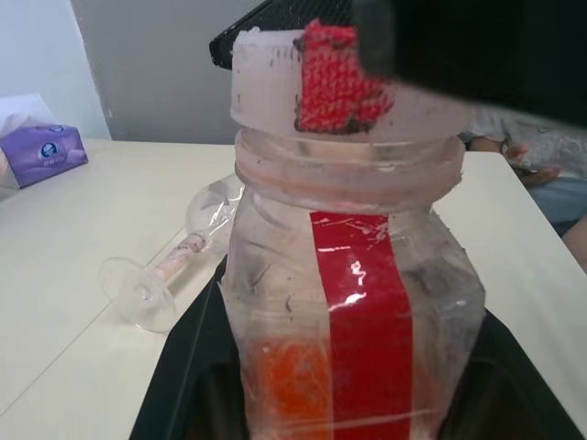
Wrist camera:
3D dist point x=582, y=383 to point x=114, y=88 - 868 millimetres.
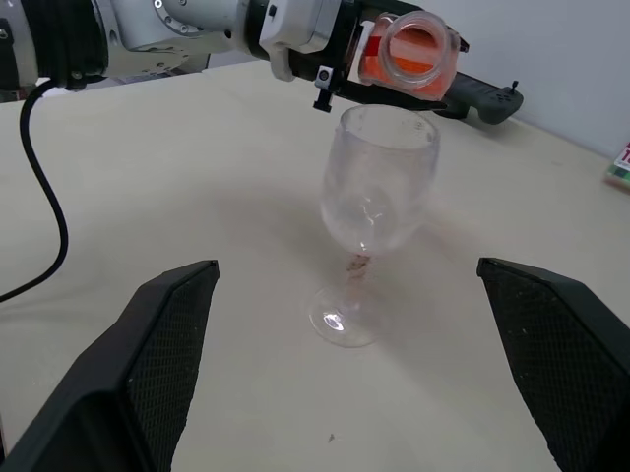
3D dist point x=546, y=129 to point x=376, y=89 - 534 millimetres.
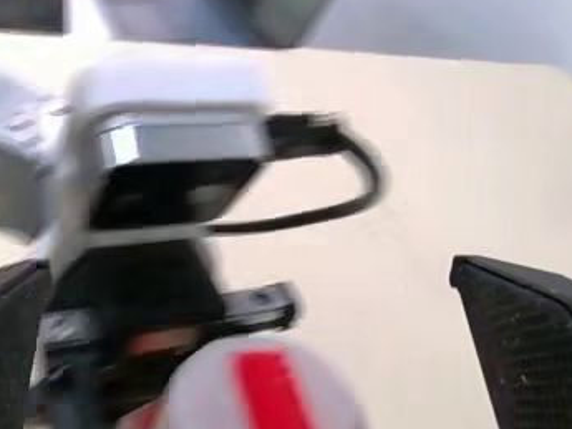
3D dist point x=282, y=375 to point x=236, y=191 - 68 millimetres.
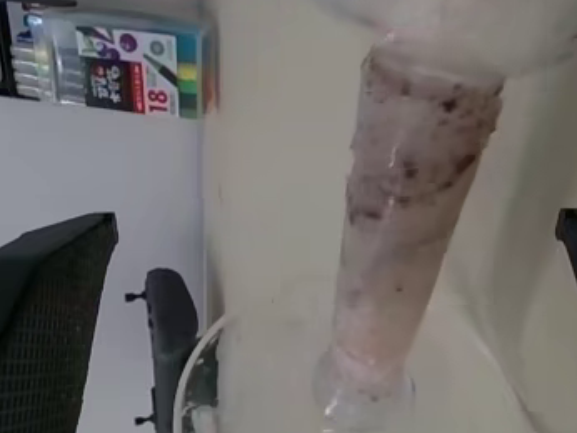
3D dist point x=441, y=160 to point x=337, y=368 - 47 millimetres.
